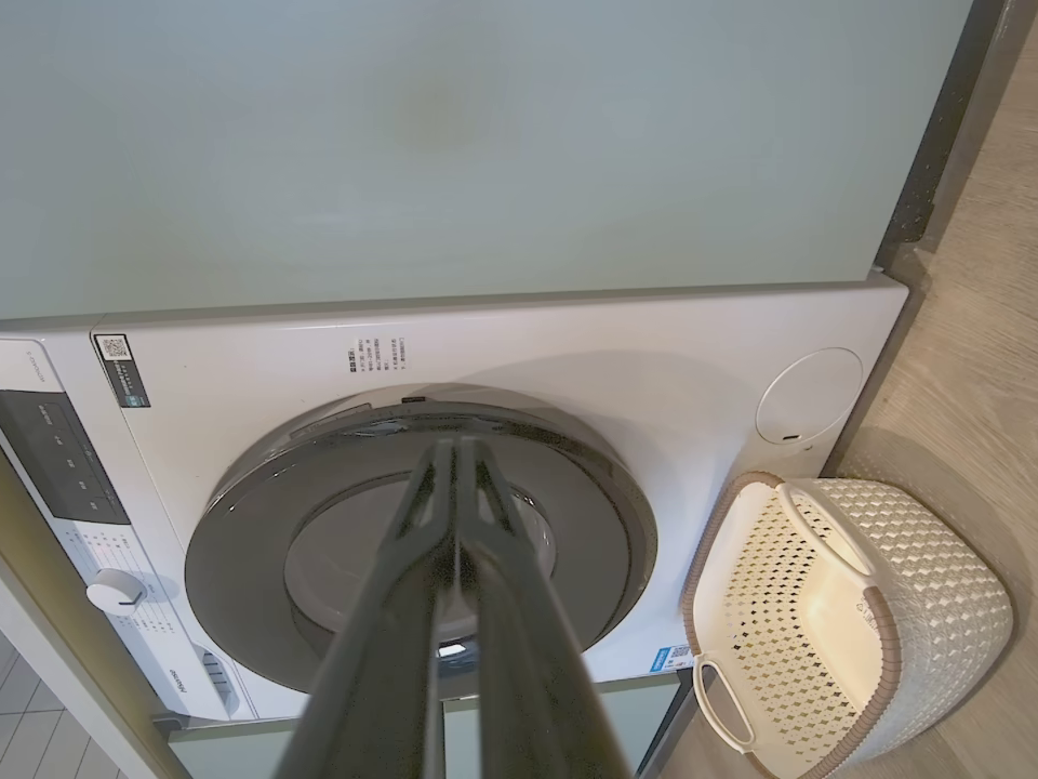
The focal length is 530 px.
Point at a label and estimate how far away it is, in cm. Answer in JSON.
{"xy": [374, 353], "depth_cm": 41.9}
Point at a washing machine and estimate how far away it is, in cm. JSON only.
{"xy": [216, 434], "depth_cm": 43.7}
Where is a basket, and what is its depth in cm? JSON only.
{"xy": [846, 607], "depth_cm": 57.4}
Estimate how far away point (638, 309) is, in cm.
42.9
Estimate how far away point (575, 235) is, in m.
0.39
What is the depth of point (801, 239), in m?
0.42
